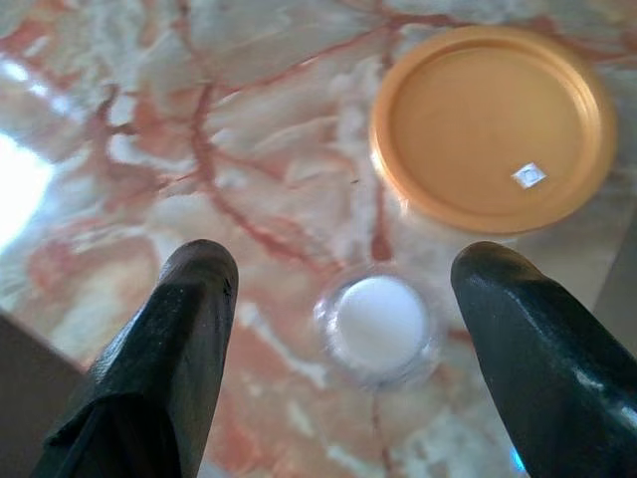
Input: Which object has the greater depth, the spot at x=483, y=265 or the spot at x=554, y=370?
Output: The spot at x=483, y=265
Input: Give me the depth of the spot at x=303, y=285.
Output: 23.3 cm
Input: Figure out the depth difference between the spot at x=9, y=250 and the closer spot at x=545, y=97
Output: 6.8 cm
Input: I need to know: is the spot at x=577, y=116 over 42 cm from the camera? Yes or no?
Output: No
